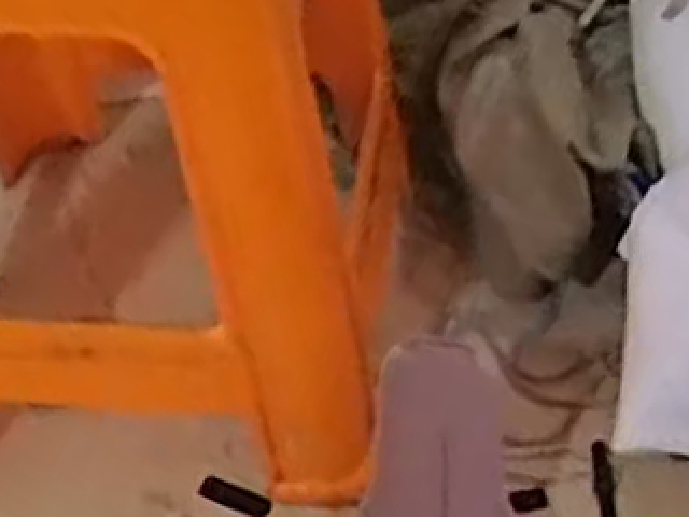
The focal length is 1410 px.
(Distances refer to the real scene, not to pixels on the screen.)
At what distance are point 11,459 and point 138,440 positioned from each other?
0.323ft

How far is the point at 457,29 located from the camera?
50.07 inches

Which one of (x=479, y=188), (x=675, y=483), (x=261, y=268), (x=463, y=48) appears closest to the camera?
(x=261, y=268)

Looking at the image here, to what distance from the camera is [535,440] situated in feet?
3.622

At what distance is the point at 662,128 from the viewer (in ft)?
3.661

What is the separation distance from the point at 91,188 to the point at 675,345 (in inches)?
22.55

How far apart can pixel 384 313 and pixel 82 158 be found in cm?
34.8

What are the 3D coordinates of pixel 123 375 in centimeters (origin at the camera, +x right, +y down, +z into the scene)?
(-15.5, 8.2, 100.1)

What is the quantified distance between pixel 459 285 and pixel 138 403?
32.9cm

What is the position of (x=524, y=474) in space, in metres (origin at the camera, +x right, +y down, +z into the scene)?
(0.137, 0.164, 1.086)

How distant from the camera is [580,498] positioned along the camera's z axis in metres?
1.070

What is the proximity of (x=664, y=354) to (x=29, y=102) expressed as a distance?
66.0cm

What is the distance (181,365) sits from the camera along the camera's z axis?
0.991m

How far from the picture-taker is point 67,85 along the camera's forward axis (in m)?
1.340

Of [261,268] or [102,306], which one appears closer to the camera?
[261,268]

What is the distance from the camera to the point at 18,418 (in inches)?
44.07

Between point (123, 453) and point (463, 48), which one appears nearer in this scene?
point (123, 453)

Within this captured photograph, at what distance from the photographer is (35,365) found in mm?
1000

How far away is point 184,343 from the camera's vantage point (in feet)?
3.226

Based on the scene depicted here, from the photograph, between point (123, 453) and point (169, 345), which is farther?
point (123, 453)

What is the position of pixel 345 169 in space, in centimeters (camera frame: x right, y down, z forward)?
(0.1, -8.4, 132.3)

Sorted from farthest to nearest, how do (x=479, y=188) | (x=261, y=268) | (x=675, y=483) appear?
(x=479, y=188), (x=675, y=483), (x=261, y=268)

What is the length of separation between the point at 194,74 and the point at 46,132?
1.861 feet
